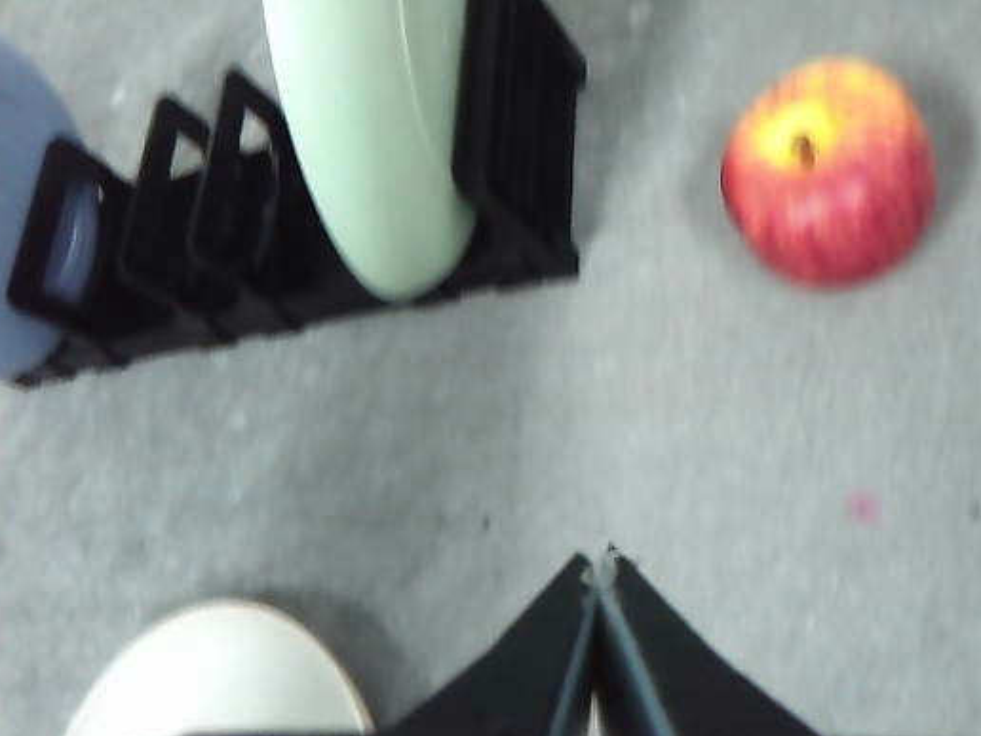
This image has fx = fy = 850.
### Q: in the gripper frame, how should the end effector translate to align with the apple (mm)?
Move the gripper 74mm right and 42mm up.

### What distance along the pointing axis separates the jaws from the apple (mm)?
180mm in the pointing direction.

